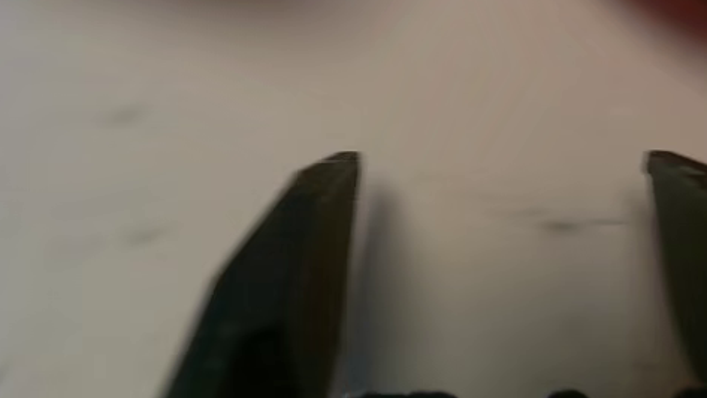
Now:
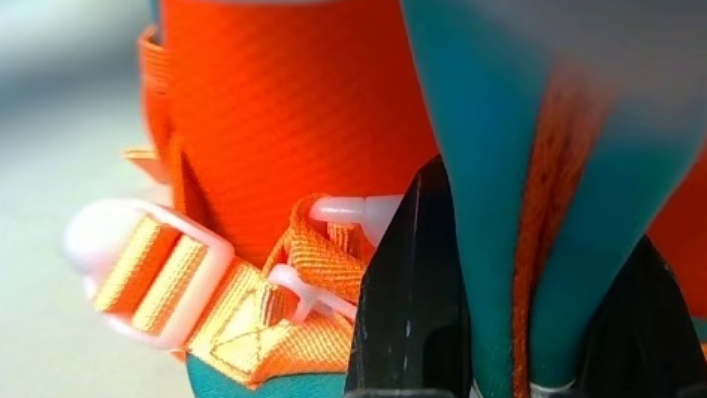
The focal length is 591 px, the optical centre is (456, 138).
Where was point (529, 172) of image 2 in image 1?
moved
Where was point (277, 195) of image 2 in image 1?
out of view
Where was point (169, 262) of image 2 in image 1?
out of view
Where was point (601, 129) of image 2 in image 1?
out of view
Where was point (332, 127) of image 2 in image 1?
out of view
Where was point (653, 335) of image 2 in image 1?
moved
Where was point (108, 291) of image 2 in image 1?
out of view
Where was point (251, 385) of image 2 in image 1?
out of view
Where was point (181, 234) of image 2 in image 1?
out of view
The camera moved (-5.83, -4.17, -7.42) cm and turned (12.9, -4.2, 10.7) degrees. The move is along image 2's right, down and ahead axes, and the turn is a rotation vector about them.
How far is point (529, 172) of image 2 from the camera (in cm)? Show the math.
Match in image 1: it moved, so can't triangulate
Estimated depth ≈ 7.5 cm
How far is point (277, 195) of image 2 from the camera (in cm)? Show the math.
Match in image 1: out of view, so can't triangulate
Estimated depth ≈ 13.0 cm
